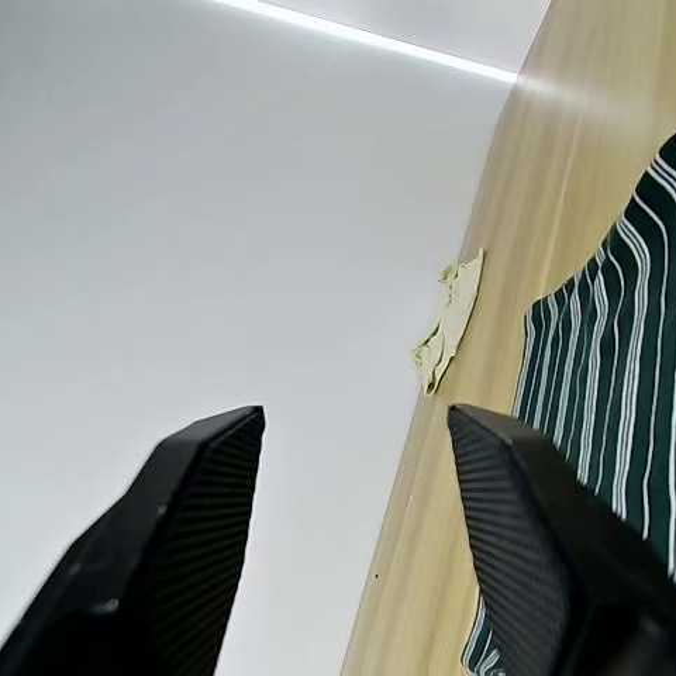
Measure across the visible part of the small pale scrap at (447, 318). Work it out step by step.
Physical size ≈ 21.3 cm
Edge pixels: (422, 388), (468, 262)
Apparent size = sqrt((468 - 422)^2 + (388 - 262)^2) = 134 px
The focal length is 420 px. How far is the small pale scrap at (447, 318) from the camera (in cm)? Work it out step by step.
Distance from the camera = focal length * physical size / apparent size = 420 * 21.3 / 134 = 66.8 cm
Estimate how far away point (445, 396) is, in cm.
58.6
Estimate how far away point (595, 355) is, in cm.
25.5
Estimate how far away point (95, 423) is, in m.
0.652
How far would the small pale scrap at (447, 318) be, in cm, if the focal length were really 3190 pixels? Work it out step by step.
Distance from the camera = focal length * physical size / apparent size = 3190 * 21.3 / 134 = 507.1 cm
